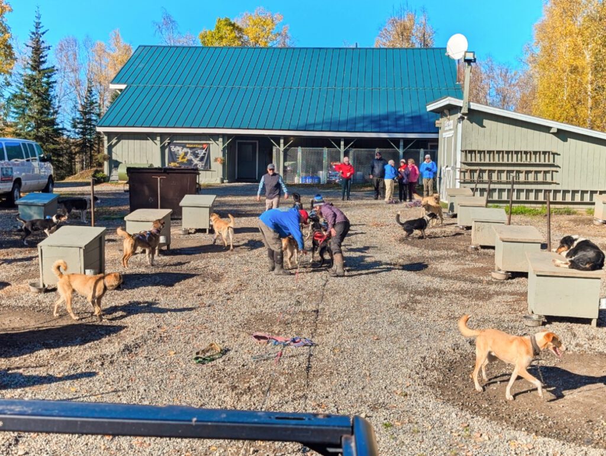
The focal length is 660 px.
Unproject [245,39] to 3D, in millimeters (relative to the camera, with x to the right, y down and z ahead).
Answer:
(-5320, -17353, 60875)

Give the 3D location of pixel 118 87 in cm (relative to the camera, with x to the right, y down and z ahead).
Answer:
(-1035, -791, 3706)

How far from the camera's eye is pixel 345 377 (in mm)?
6891

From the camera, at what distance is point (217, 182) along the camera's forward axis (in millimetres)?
34344

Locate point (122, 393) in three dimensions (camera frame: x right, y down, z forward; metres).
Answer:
(-1.72, 1.58, 6.28)

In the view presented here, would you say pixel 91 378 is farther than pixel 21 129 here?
No

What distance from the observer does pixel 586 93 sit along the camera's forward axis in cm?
3712

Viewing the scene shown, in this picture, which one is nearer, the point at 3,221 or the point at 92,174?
the point at 3,221

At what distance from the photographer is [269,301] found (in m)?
10.2

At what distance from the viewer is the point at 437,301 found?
409 inches

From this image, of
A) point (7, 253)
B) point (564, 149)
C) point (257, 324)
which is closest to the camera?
point (257, 324)

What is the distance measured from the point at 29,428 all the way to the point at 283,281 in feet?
33.1

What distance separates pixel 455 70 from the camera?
37625mm

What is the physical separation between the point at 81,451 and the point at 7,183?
17969mm

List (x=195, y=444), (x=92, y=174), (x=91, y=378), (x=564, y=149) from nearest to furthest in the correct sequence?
1. (x=195, y=444)
2. (x=91, y=378)
3. (x=564, y=149)
4. (x=92, y=174)

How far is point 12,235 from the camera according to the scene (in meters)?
16.2

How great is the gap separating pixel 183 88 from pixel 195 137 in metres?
4.07

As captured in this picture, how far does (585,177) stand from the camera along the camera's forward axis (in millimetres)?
22234

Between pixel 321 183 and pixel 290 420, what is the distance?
31862 millimetres

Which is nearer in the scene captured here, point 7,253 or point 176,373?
point 176,373

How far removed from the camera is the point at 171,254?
46.9ft

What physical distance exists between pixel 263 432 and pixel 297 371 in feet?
18.3

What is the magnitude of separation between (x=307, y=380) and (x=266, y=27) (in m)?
58.2
